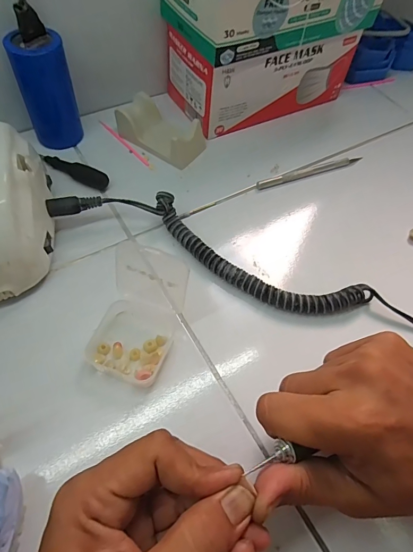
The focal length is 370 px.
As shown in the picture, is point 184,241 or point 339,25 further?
point 339,25

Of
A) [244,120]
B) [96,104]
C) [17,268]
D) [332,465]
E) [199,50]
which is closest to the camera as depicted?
[332,465]

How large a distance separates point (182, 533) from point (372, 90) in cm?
54.4

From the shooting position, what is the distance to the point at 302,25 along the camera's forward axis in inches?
14.01

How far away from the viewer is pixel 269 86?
15.90 inches

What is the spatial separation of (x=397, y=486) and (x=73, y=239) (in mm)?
301

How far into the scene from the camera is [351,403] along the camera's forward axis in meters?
0.191

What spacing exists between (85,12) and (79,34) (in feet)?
0.088

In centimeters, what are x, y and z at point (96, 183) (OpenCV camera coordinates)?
(-10.9, -9.2, 36.7)

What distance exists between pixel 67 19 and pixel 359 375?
0.532m

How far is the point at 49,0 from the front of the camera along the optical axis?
45.0 centimetres

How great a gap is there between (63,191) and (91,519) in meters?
0.290

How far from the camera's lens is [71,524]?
16.8 centimetres

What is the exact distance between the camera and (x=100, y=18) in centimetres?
47.7

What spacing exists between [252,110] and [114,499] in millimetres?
393

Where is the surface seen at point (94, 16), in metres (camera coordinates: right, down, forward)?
(-0.144, -0.333, 0.474)

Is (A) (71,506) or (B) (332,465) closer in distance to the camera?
(A) (71,506)

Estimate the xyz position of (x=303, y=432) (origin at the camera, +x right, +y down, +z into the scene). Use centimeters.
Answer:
(5.1, 8.2, 19.4)

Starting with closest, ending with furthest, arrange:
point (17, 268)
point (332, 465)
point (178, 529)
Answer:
point (178, 529) → point (332, 465) → point (17, 268)

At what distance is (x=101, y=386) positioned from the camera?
0.274 metres

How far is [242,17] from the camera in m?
0.319

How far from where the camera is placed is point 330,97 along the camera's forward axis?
0.466 m

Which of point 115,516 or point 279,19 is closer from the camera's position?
point 115,516
